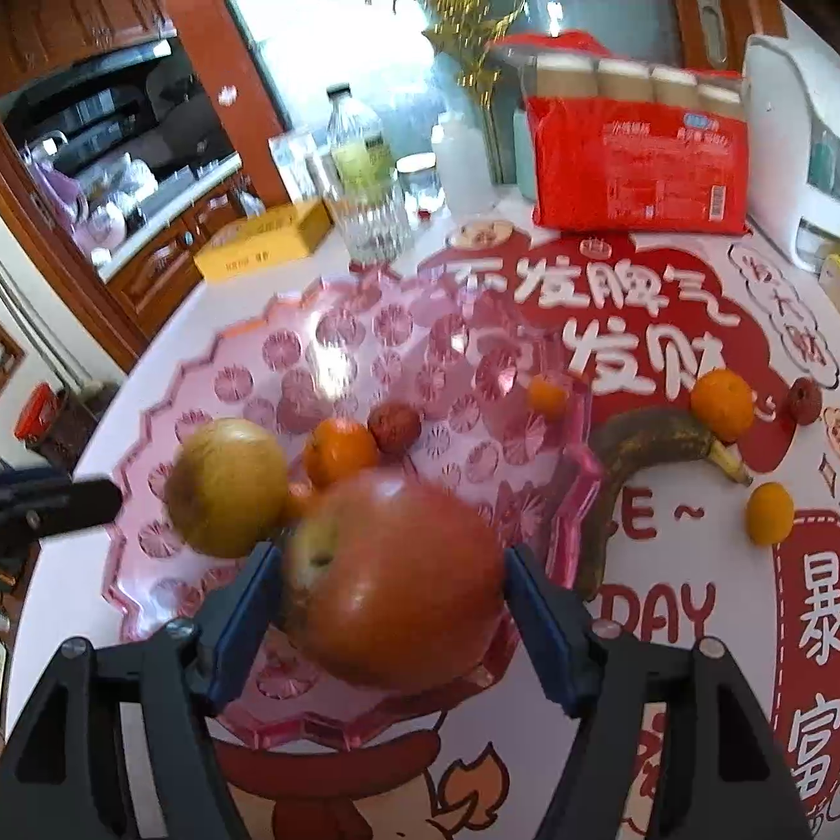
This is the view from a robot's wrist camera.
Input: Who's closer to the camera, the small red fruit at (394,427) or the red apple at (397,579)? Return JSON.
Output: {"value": "red apple"}
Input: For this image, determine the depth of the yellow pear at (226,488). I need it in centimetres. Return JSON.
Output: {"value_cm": 16.7}
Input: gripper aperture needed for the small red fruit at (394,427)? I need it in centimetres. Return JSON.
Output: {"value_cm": 3.1}
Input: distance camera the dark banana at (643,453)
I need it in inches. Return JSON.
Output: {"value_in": 7.1}
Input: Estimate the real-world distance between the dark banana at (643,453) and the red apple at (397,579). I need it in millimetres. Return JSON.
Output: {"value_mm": 159}
